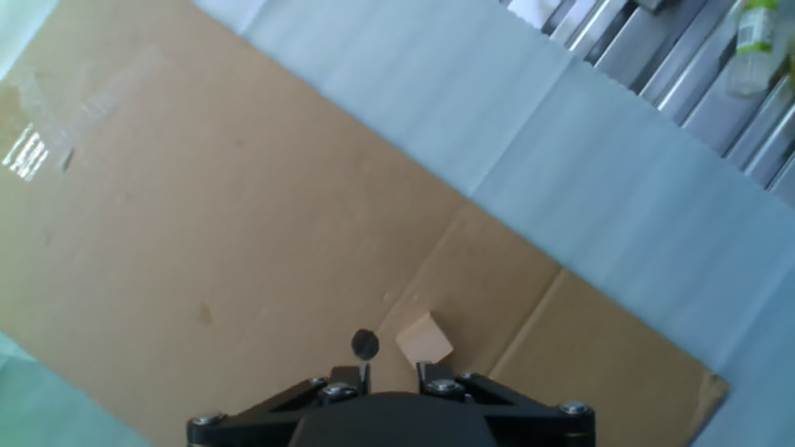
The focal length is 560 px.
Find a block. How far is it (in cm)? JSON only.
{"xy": [424, 342], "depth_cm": 39.0}
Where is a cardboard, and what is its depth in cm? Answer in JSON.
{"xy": [239, 234], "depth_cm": 42.6}
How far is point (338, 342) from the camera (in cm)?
41.9
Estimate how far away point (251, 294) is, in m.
0.424
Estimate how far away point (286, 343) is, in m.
0.421
